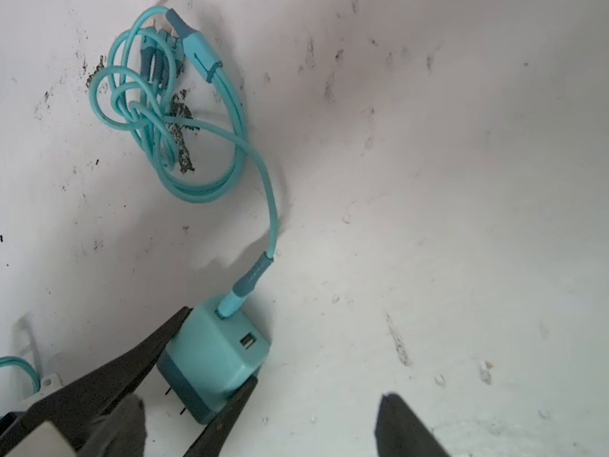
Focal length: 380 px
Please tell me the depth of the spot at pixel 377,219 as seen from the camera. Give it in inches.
Its depth is about 6.9 inches.
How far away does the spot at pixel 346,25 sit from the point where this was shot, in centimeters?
It's roughly 17.4 centimeters from the lens.
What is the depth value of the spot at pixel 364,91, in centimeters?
17.3 centimeters from the camera.
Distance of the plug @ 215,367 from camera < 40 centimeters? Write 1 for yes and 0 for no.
1
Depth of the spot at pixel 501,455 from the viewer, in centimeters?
I'd estimate 16.3 centimeters.
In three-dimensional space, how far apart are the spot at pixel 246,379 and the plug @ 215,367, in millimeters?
Roughly 16 millimeters in a straight line.
